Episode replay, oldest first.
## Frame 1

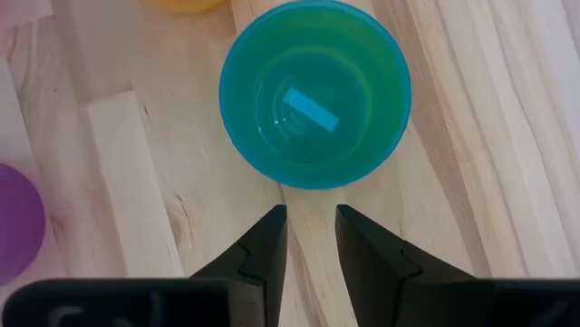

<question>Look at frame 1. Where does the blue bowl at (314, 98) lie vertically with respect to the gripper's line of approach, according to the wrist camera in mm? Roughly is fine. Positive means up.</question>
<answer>24</answer>
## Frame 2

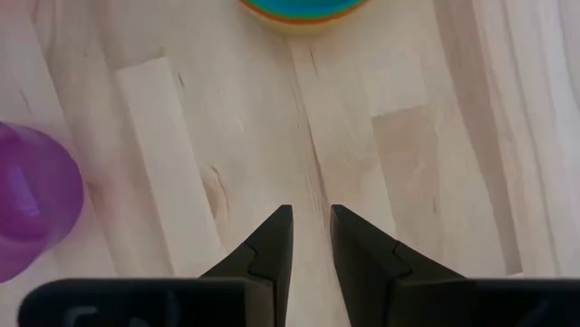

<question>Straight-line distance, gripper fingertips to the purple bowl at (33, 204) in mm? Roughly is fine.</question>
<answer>250</answer>
